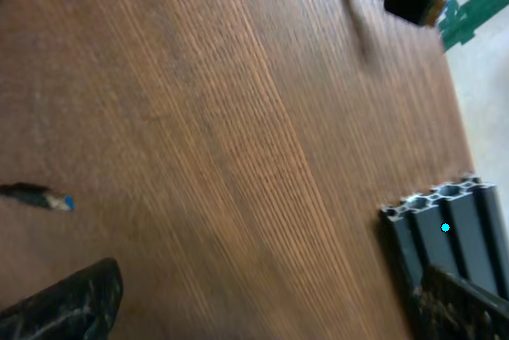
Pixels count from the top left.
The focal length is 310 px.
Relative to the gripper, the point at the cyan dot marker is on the right.
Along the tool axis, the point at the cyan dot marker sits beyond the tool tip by 0.07 metres.
